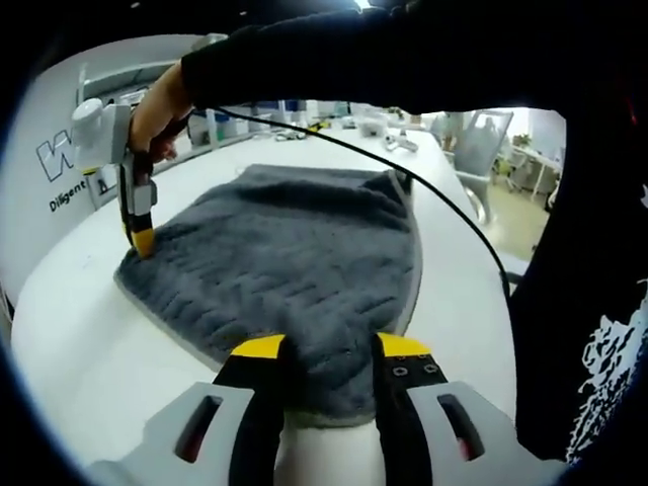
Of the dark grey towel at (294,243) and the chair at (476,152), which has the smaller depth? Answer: dark grey towel
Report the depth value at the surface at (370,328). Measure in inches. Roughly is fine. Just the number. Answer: 5
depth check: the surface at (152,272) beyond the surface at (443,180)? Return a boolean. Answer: False
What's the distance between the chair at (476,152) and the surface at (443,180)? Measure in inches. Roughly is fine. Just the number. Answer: 26
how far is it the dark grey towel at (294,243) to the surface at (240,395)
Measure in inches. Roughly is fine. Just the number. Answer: 6
